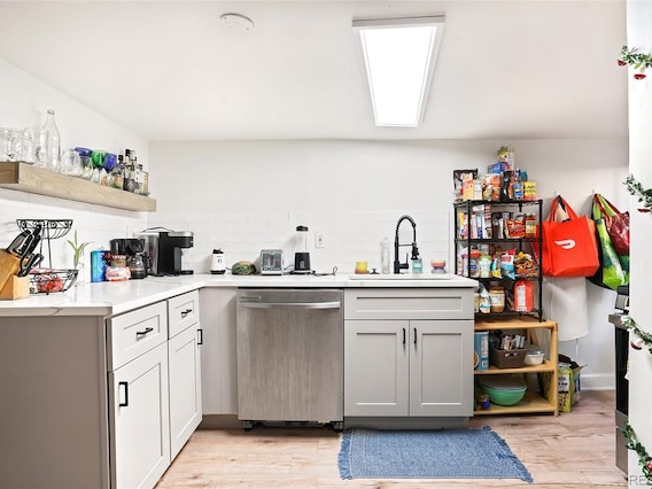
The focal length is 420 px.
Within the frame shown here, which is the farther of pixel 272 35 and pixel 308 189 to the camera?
pixel 308 189

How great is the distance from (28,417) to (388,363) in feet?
5.86

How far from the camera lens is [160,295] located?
78.1 inches

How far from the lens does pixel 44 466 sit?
1.58 meters

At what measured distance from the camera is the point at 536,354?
283 centimetres

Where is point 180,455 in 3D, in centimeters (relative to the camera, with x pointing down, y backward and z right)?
(117, -233, -81)

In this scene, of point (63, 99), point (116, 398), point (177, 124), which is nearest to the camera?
point (116, 398)

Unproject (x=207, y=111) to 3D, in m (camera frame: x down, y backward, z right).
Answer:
(-0.85, -2.67, -0.76)

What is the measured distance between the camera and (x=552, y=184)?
3201 mm

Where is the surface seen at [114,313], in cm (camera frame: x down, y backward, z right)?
(26, -158, -80)

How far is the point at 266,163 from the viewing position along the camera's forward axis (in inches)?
129

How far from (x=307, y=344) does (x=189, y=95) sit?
163cm

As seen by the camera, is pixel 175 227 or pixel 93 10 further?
pixel 175 227

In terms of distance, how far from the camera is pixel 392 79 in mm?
2258

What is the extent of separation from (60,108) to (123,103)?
13.3 inches

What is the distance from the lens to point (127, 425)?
1.68 m

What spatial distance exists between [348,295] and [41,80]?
6.61ft

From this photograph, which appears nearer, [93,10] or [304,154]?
[93,10]

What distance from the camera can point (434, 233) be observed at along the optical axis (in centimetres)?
321

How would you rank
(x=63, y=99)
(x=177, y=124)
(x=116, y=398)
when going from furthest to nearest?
(x=177, y=124) > (x=63, y=99) > (x=116, y=398)

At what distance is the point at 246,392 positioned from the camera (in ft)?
8.43

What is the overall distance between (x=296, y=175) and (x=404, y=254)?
3.43 feet

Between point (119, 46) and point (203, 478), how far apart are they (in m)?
2.09
